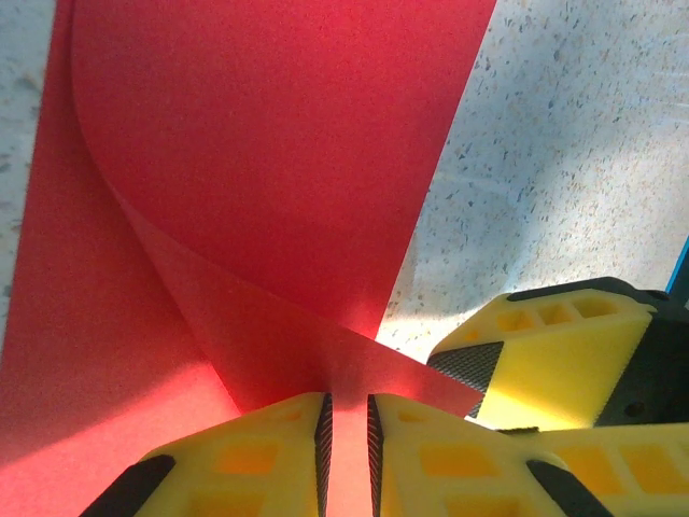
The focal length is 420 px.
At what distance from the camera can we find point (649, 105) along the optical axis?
0.23 meters

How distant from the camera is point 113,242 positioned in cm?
7.7

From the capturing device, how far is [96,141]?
0.07 m

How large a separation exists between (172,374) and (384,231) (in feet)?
0.22

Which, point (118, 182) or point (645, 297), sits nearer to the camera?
point (118, 182)

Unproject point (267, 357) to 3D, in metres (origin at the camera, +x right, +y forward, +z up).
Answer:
(-0.018, 0.096, -0.023)

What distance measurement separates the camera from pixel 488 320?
129 millimetres

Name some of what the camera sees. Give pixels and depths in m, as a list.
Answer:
- sheet (259, 162): 0.090 m

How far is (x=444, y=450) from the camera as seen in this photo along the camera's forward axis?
0.220ft

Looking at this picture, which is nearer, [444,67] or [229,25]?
[229,25]

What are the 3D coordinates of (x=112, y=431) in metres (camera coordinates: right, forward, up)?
(-0.050, 0.090, -0.037)

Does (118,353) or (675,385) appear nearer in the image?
(118,353)

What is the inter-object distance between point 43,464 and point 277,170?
0.08 metres

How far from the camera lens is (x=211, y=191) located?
3.36 inches

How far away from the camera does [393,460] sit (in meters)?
0.06

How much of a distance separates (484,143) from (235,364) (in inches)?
4.19

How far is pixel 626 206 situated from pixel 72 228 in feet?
0.99

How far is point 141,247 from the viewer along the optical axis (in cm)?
8.0
